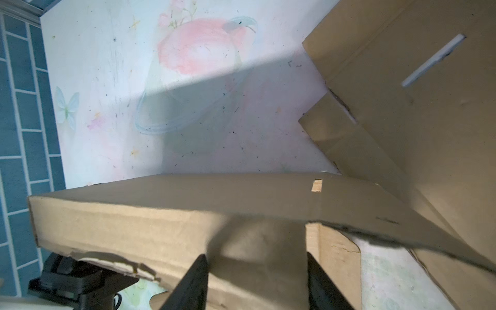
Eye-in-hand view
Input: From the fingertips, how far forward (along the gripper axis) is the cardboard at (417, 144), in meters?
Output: 0.106 m
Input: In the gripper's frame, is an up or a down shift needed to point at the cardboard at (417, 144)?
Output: up
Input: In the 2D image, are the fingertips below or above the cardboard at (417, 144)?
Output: below
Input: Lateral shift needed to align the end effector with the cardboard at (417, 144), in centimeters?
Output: right: 17.4 cm
